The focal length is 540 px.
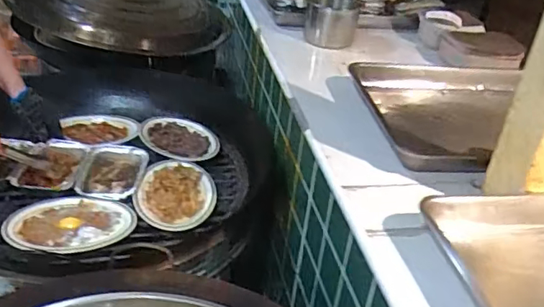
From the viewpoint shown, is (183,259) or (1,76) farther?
(1,76)

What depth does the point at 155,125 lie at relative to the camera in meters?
1.499

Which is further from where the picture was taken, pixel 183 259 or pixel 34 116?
pixel 34 116

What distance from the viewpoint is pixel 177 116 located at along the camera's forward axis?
152.6 centimetres

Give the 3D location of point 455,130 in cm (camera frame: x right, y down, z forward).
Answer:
(37.1, -4.6, 109.7)

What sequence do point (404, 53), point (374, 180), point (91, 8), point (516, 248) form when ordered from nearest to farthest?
point (516, 248) < point (374, 180) < point (404, 53) < point (91, 8)

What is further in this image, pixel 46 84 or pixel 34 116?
pixel 46 84

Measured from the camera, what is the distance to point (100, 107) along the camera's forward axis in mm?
1635

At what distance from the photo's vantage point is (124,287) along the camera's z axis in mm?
886

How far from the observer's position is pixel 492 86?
1303 millimetres

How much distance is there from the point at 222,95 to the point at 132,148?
29.5cm

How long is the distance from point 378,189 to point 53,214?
0.691m

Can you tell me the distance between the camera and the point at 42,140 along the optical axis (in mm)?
1347

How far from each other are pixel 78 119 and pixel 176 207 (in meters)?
0.461

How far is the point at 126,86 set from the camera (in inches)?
62.95

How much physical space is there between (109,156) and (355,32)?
73.5 cm

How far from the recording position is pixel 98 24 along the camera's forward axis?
1.649 meters

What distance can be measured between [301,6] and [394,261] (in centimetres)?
94.9

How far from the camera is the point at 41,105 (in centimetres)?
136.1

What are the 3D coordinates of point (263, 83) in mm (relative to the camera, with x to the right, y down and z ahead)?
(-21, -182, 1410)

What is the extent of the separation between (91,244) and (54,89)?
871 mm

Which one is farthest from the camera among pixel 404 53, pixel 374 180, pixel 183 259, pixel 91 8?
pixel 91 8

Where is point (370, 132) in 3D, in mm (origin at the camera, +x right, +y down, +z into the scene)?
(202, -43, 1113)
